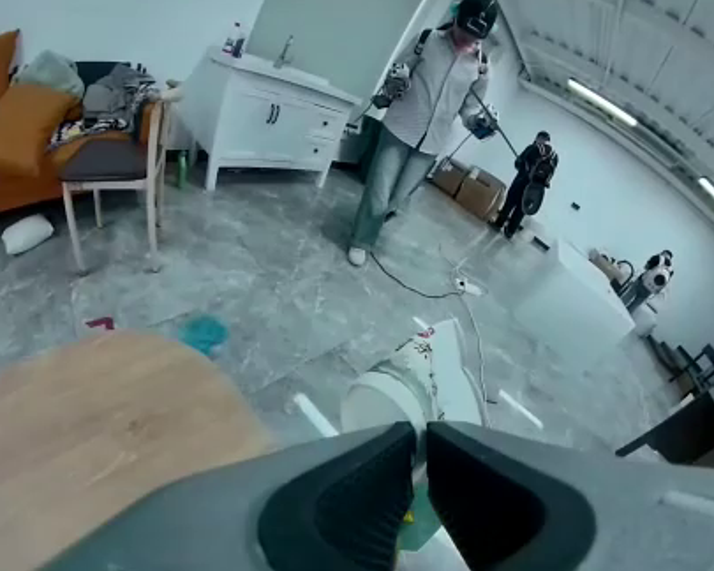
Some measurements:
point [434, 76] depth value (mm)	1081
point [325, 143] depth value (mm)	1951
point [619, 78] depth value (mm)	1890
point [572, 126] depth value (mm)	3381
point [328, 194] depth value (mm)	2192
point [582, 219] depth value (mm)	3712
